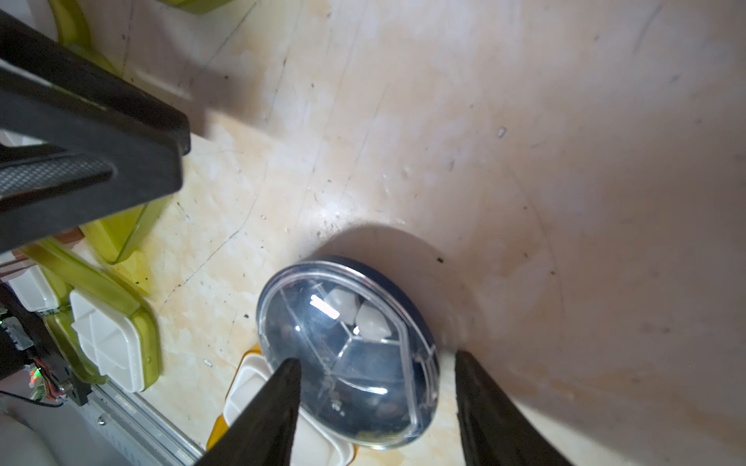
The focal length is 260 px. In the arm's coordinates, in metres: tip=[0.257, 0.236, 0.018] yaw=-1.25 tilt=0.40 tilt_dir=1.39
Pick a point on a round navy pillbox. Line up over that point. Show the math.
Round navy pillbox: at (347, 343)
Going straight down, the gripper lands at: (378, 374)
Error right in the picture ≈ -0.013 m
Error up in the picture ≈ 0.009 m
Picture right, in the arm's axes = (cos(yaw), sin(yaw)) = (cos(-1.25), sin(-1.25)) = (0.315, -0.949)
Picture up, in the arm's axes = (-sin(yaw), cos(yaw)) = (0.949, 0.315)
Move = error right · picture right + error up · picture up = -0.013 · (0.315, -0.949) + 0.009 · (0.949, 0.315) = (0.004, 0.015) m
Target = tip + move = (0.257, 0.236) + (0.004, 0.015) = (0.261, 0.251) m
Distance to move = √(0.004² + 0.015²) = 0.016 m
Already lined up (within 0.02 m)? 0.016 < 0.02, so yes
